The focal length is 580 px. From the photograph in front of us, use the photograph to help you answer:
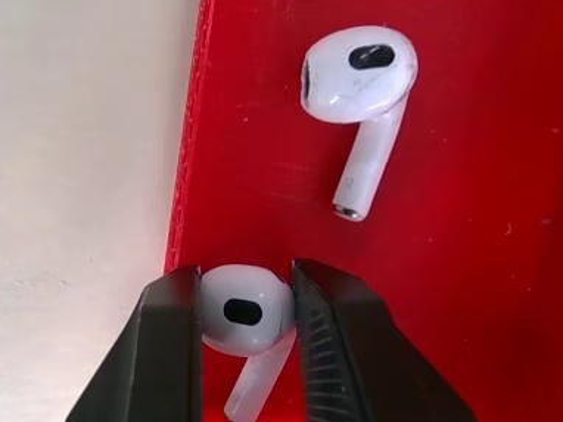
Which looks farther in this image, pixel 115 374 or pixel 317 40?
pixel 317 40

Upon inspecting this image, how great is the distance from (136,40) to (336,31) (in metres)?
0.038

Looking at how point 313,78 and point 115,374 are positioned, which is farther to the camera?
point 313,78

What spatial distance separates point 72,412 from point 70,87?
0.219ft

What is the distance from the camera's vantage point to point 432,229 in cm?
12.7

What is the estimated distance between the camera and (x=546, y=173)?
0.431ft

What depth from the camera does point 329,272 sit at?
0.096m

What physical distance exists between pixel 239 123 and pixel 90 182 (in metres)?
0.032

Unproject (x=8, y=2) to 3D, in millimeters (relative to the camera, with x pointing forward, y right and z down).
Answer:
(105, -51, -39)

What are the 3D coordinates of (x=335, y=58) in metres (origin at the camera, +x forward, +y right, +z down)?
(0.101, 0.009, -0.026)

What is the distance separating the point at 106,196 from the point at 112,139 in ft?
0.038

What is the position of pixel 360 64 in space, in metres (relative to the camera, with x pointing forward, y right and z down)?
(0.100, 0.013, -0.025)

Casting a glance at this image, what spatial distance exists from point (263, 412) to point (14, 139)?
7.4cm

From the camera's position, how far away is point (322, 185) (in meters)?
0.118

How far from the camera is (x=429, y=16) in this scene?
0.118 metres

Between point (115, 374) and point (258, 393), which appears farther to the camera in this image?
point (258, 393)

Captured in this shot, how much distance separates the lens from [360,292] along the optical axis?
85 mm

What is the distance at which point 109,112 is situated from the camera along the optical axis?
112mm

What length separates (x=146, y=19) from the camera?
0.361ft

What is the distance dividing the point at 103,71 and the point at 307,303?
5.9 centimetres

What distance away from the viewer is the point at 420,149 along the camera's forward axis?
122 mm
